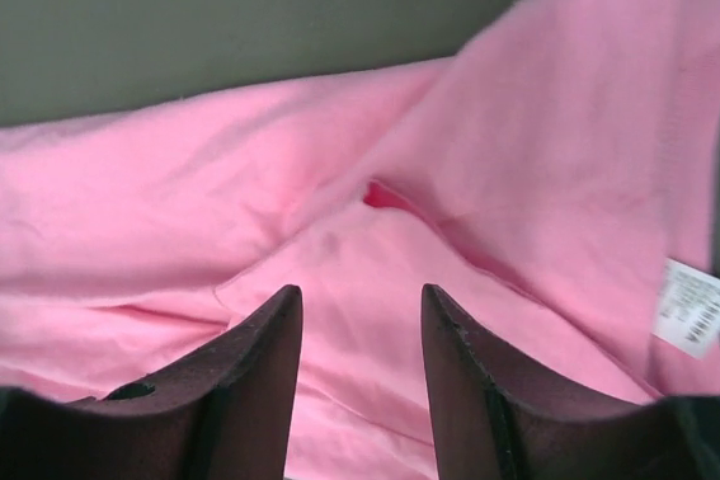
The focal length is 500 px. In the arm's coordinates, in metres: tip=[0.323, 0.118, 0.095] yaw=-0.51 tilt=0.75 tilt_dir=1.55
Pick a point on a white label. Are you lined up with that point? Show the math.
White label: pixel (701, 306)
Spot straight below the gripper: (424, 244)
Gap right in the image ≈ 0.104 m
Gap up in the image ≈ -0.014 m
Image right, in the arm's axes = (cos(yaw), sin(yaw)) = (cos(-0.51), sin(-0.51)) = (0.873, -0.488)
Image up, in the arm's axes = (-sin(yaw), cos(yaw)) = (0.488, 0.873)
Move = gap right × image right + gap up × image up = 0.104 × (0.873, -0.488) + (-0.014) × (0.488, 0.873) = (0.084, -0.063) m
Target = tip + move = (0.323, 0.118) + (0.084, -0.063) = (0.407, 0.055) m
Distance to move = √(0.084² + (-0.063)²) = 0.105 m
Lined up (within 0.02 m)? 0.105 ≥ 0.02, so no
